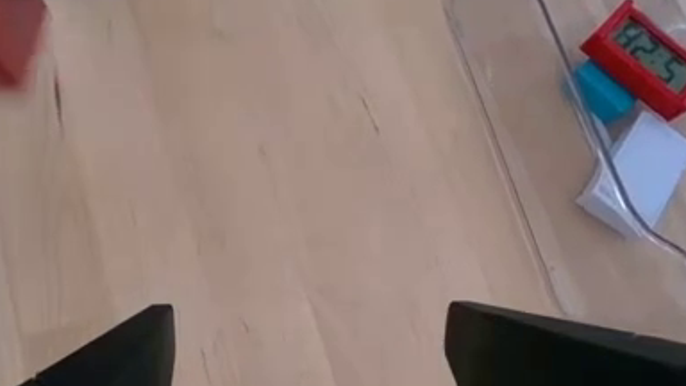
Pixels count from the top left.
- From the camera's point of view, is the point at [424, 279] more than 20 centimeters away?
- yes
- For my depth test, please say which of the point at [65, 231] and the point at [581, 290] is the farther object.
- the point at [581, 290]
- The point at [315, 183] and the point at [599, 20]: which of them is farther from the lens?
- Looks like the point at [599, 20].
